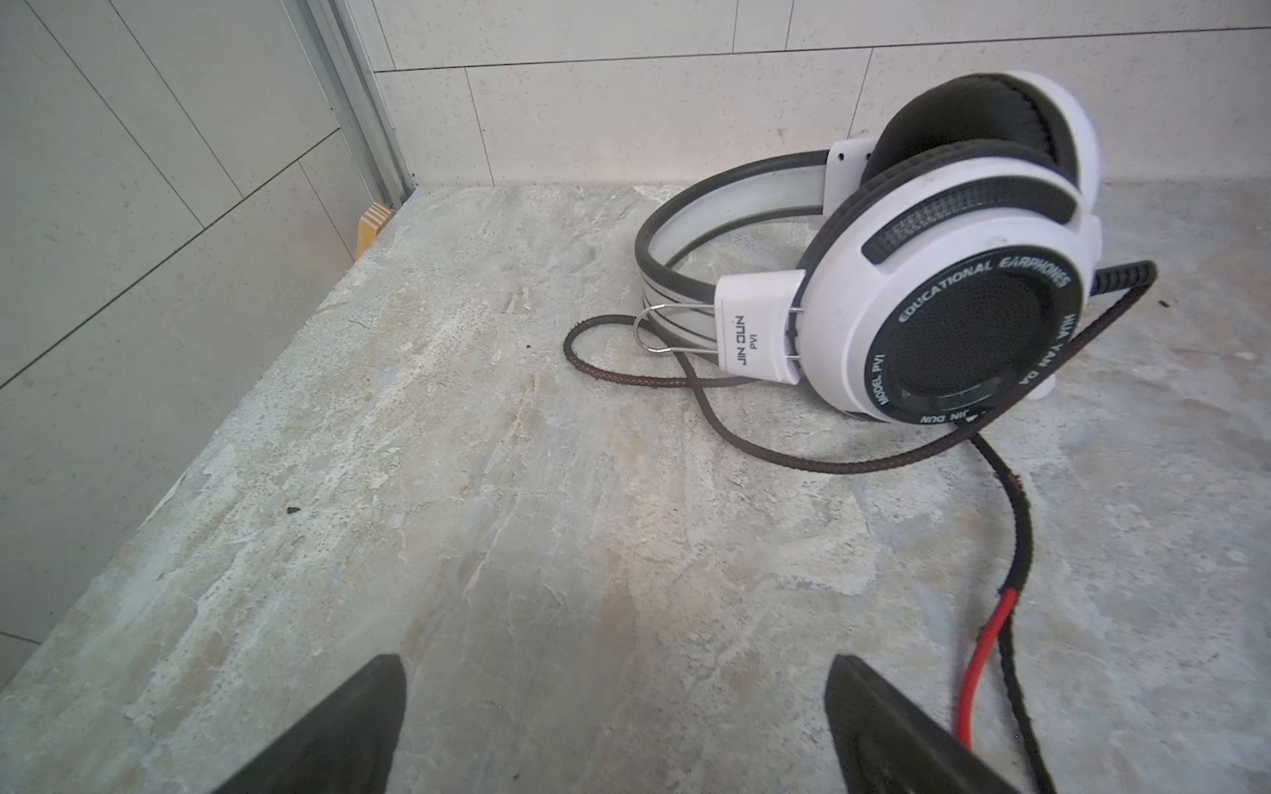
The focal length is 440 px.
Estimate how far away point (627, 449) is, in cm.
20.7
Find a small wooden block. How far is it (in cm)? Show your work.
Position in the image: (371, 230)
Opposite edges: (356, 244), (385, 205)
Span in the image = √((385 − 356)² + (244 − 205)²) = 49 px
Real span ≈ 4.1 cm
Distance from the camera = focal length × real span ÷ span in the image = 440 × 4.1 ÷ 49 = 36.8 cm
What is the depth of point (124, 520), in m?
0.247
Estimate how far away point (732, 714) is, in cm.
14.2
